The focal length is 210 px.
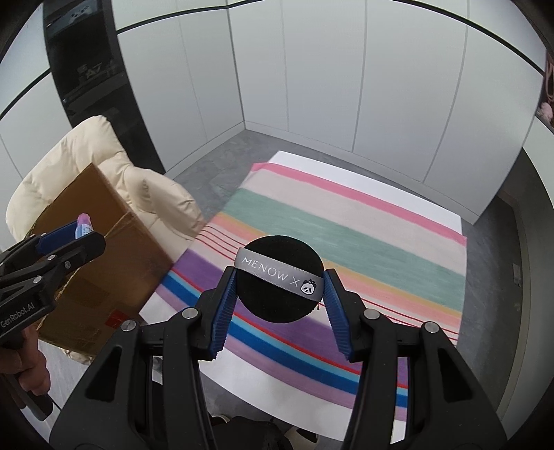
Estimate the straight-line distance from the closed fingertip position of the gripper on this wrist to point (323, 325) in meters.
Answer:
0.225

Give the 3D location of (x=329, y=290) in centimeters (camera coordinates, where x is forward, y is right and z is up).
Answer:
(10.0, 2.6, -3.6)

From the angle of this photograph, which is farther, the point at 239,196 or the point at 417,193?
the point at 417,193

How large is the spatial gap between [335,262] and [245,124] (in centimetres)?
153.5

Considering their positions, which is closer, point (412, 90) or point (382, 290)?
point (382, 290)

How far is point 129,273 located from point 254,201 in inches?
11.80

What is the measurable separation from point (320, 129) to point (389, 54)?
0.655 meters

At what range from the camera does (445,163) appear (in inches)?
32.60

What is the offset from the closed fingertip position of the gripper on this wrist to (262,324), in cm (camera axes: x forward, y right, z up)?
(17.6, -2.5, -13.1)

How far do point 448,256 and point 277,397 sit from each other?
423 millimetres

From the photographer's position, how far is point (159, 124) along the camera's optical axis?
3.343ft

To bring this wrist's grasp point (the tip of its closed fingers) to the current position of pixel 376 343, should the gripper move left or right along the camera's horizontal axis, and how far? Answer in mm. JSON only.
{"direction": "right", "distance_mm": 32}

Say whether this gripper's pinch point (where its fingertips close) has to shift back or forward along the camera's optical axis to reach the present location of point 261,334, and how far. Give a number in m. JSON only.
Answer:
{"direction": "forward", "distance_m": 0.165}

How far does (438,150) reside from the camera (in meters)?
0.816

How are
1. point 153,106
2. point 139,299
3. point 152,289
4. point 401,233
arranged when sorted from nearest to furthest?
point 139,299
point 152,289
point 401,233
point 153,106

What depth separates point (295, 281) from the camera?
0.349 ft

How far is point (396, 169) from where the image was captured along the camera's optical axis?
1.073 meters

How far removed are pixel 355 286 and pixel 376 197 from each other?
0.742ft

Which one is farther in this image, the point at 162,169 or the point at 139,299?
the point at 162,169

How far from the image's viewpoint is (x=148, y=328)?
0.066 meters

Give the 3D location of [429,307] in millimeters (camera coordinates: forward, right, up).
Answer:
(286, 272, -161)

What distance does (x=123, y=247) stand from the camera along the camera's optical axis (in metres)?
0.257

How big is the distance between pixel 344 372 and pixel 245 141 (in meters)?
1.523

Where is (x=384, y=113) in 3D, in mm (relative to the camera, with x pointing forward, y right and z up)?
(897, 546, 536)

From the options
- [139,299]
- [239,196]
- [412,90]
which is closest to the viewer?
[139,299]

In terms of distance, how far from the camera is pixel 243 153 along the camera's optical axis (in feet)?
4.609

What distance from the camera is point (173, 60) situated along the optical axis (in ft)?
2.787
